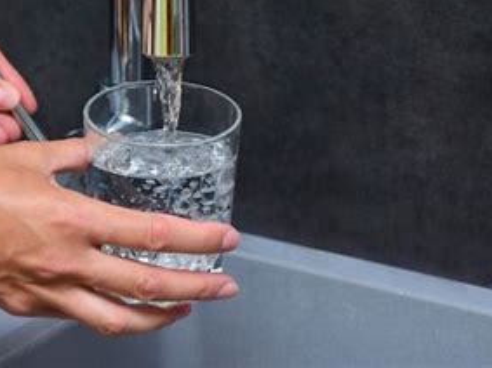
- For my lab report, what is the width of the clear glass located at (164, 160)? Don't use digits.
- eight centimetres
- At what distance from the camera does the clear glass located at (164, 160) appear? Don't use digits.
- ninety-four centimetres
